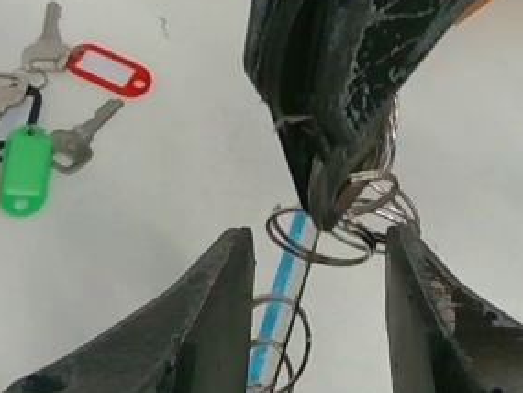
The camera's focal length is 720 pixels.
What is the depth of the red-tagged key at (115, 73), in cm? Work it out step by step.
Real size ≈ 4.8 cm
Edge pixels: (71, 53), (150, 89)
Apparent size = √((150 − 71)² + (89 − 53)²) = 87 px
Distance = focal length × real size ÷ apparent size = 720 × 4.8 ÷ 87 = 39.7 cm
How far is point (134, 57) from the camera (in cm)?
40.5
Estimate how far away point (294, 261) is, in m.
0.355
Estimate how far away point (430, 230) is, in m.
0.382
